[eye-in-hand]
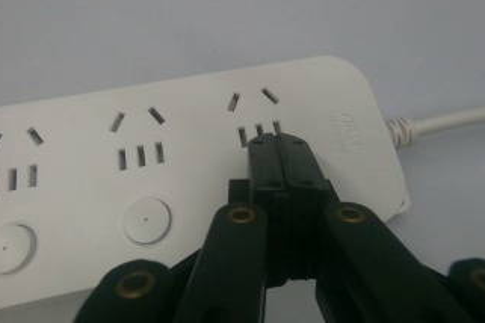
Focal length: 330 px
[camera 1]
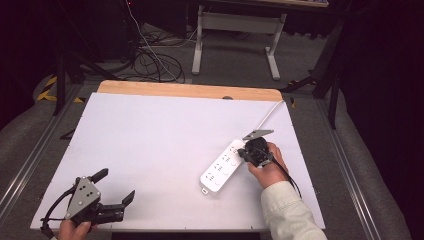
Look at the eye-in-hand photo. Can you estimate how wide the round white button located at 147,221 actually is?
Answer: About 14 mm
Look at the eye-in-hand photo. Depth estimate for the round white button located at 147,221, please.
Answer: About 102 mm
